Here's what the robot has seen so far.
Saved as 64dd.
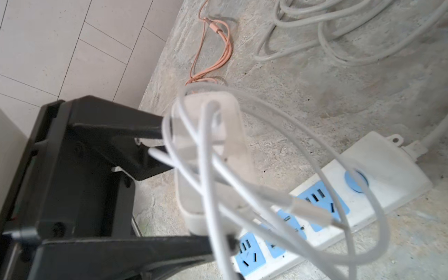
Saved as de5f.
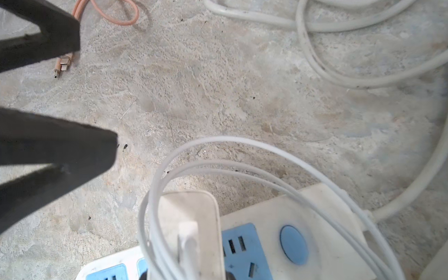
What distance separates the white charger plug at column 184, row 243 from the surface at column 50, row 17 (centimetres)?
10.0

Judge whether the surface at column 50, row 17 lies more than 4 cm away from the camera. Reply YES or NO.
YES

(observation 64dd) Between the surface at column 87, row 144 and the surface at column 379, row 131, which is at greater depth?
surface at column 379, row 131

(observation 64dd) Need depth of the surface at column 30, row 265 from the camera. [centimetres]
8.6

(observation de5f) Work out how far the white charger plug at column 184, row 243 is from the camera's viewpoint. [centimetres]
7.6

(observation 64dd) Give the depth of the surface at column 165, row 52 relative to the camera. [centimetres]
55.0

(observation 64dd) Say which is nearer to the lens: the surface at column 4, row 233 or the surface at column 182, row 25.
surface at column 4, row 233

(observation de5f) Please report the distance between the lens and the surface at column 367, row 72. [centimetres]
19.2

